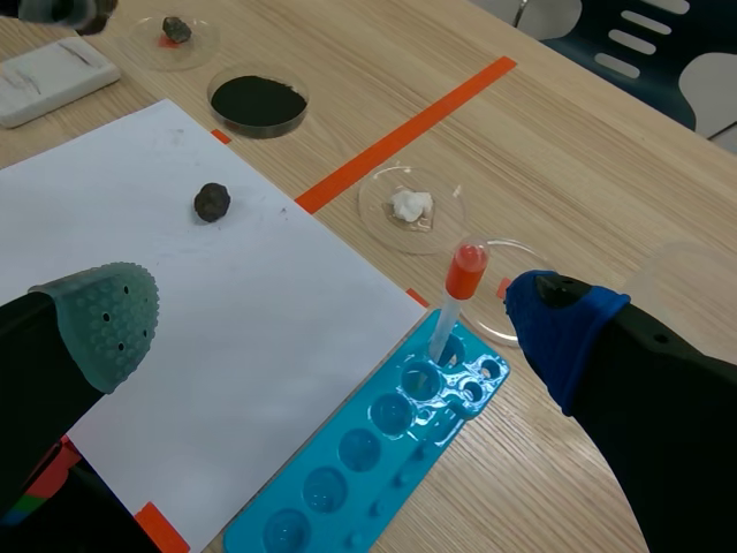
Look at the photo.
Checking: how far is the blue rack @ [346, 472] from my camera right now? -> about 24.9 cm
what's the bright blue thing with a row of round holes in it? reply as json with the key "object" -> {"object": "test tube rack"}
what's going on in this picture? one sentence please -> a gripper with padded fingertips is over a wooden table set up like a little lab, with a dark rock on white paper, some clear dishes holding samples, and a red-capped tube standing in a blue rack.
i need the depth for the rock @ [212, 202] -> about 32.7 cm
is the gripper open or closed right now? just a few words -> it's open
